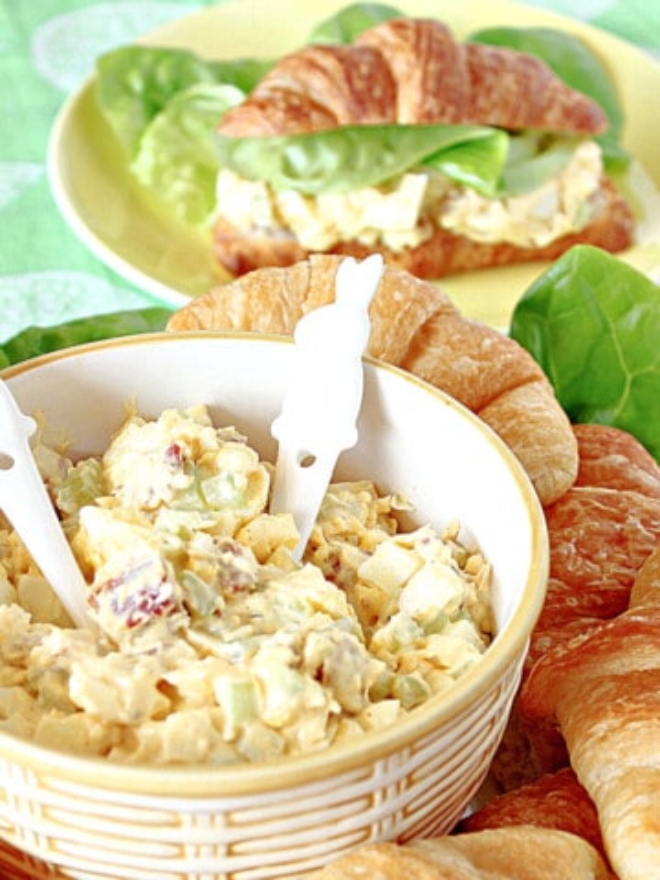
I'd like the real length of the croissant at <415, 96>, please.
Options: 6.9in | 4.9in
4.9in
